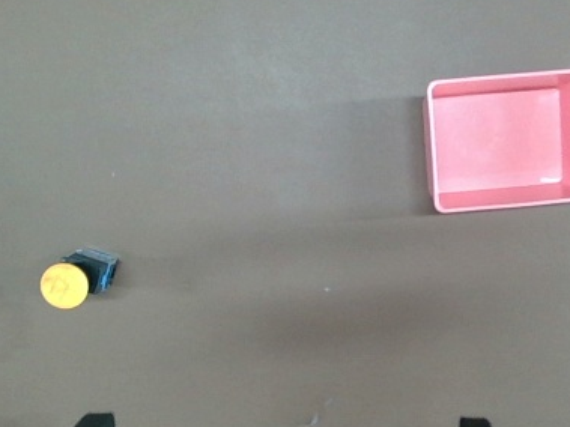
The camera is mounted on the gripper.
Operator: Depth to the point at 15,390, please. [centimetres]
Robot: 59.5 cm
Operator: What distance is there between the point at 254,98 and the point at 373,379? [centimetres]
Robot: 29.5 cm
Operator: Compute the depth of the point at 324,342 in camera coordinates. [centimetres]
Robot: 56.8 cm
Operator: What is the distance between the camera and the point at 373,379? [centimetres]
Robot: 56.9 cm
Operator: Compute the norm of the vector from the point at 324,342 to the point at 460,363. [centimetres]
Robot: 13.7 cm
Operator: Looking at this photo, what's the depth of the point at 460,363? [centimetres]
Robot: 56.1 cm
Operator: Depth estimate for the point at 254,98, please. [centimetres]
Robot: 54.3 cm
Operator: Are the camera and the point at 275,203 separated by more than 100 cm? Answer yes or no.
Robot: no
